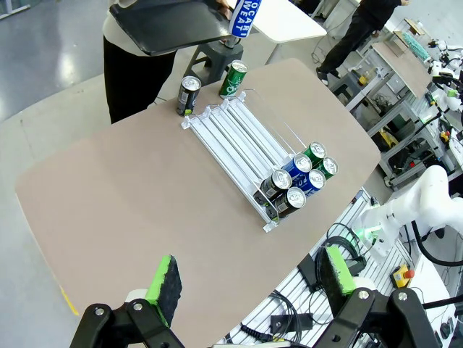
**Question:** Give me the width of the can at <190, 86>, please. Answer in a sentence.
**Answer:** The true width of the can at <190, 86> is 1.8 inches.

**Question:** what depth is the can at <190, 86> at
Answer in a sentence.
**Answer:** The z-distance from the camera to the can at <190, 86> is 25.5 inches.

**Question:** For this image, determine the depth of the rack at <241, 141>. Answer in a sentence.
**Answer:** Measured from the camera, the rack at <241, 141> is 30.0 inches away.

